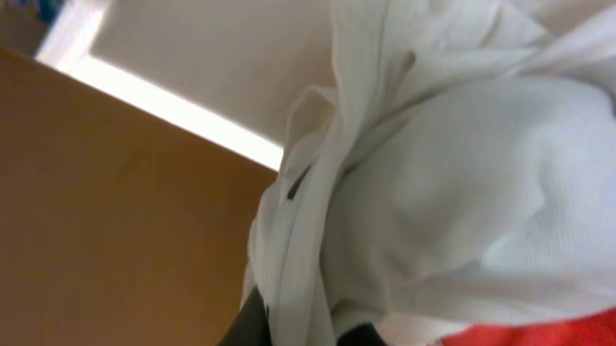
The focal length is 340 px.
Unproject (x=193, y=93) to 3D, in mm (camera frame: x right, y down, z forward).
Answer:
(-124, -87, 368)

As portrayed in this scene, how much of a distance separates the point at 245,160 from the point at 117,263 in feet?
0.630

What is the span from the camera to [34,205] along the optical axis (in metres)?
0.281

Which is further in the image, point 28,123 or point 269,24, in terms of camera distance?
point 28,123

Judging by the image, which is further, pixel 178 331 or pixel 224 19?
pixel 178 331

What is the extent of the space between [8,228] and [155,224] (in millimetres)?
116

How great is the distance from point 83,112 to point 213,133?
5.60 inches

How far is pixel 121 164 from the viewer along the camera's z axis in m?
0.337

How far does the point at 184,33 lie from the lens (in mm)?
282

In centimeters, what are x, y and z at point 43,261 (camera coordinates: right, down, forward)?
(-21.9, 7.3, 27.9)

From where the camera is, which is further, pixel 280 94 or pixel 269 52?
pixel 280 94

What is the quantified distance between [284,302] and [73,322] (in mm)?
304

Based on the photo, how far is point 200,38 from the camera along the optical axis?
0.286 m

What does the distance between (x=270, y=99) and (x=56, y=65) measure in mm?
205

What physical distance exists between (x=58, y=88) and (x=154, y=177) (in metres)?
0.117

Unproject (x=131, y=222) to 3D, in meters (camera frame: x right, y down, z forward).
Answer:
(-0.174, 0.049, 0.335)

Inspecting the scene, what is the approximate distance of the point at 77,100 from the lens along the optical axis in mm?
319

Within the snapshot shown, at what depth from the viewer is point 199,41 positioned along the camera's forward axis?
0.289 metres

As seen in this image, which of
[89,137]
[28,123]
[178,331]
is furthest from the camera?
[178,331]

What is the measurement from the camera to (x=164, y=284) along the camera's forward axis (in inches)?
13.60

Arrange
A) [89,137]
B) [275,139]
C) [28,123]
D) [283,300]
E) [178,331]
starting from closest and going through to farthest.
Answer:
[283,300], [28,123], [89,137], [178,331], [275,139]

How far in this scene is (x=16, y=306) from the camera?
26.2 cm

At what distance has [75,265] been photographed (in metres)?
0.294
